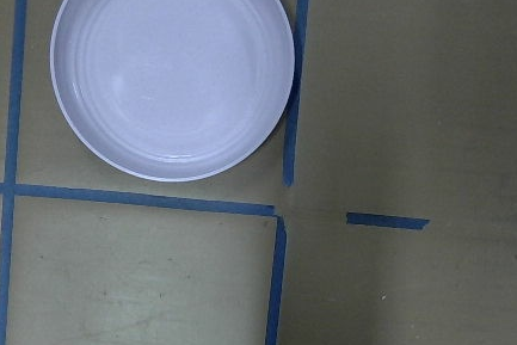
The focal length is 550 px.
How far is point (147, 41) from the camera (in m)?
0.47
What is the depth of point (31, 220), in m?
0.48
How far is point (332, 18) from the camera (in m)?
0.48
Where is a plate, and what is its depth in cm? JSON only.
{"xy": [173, 50], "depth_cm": 47.3}
